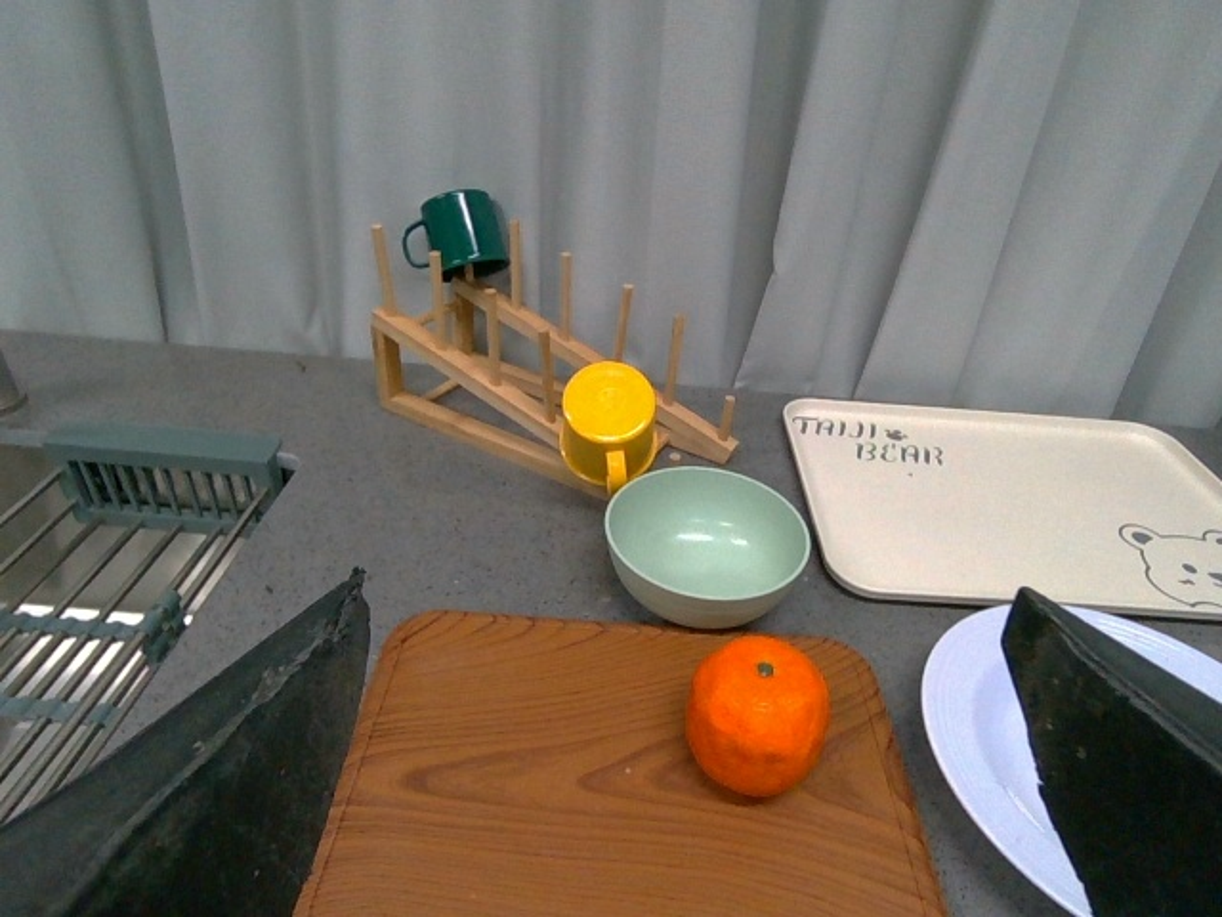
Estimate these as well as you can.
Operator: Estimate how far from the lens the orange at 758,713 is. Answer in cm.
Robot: 36.4 centimeters
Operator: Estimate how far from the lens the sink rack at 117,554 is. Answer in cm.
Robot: 64.1 centimeters
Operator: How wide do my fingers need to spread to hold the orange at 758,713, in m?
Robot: 0.069 meters
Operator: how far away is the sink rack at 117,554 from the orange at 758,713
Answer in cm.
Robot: 56.4 centimeters
